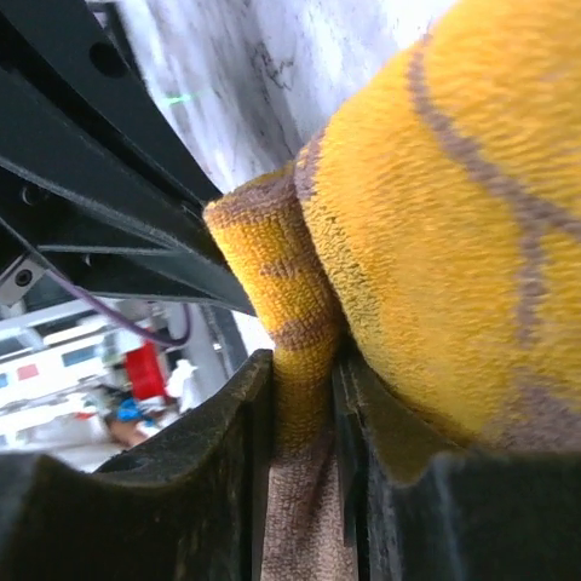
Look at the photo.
Prompt: What left-right shift would put the TCP in line with the mustard yellow towel @ (556, 206)? Use a full sentence.
Response: Laterally, the mustard yellow towel @ (556, 206) lies away from the gripper tips by 1.4 inches to the right.

